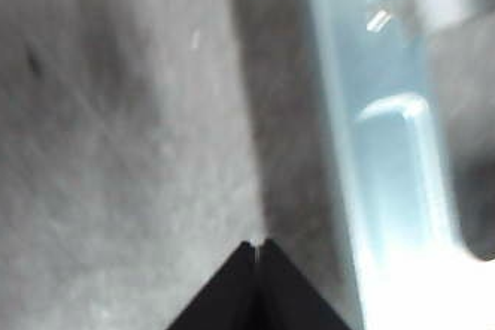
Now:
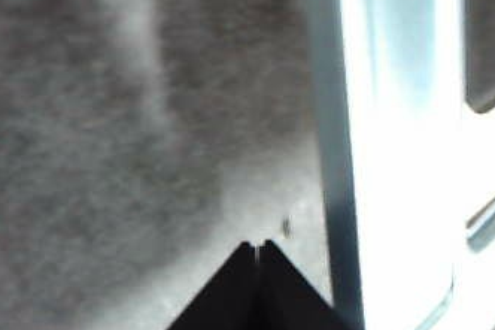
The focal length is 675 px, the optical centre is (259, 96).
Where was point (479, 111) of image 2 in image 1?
[481, 259]
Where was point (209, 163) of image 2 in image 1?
hidden
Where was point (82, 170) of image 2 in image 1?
hidden
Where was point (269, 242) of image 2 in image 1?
on the gripper
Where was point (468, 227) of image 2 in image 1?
out of view
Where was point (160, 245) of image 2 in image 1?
out of view
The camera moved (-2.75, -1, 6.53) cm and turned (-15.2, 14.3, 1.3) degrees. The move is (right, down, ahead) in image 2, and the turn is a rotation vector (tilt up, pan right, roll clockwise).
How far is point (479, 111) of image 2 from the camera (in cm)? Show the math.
Match in image 1: (481, 259)
Lens distortion: small
Without the rotation = (481, 259) rotated by (15.2, -14.3, -1.3) degrees = (302, 70)
Parallax in x = 302 - 479 = -177 px
Pixels from centre = 302 - 259 = 43 px
Depth = (focal length * move right - pixels from centre * move ahead) / parallax = (675 * (-2.75) - 43 * 6.53) / (-177) = (-1856.25 - 280.79) / (-177) = -2137.04 / (-177) = 12.1 cm
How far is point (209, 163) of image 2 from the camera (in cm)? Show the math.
Match in image 1: hidden, so can't triangulate
Estimated depth: about 12.7 cm
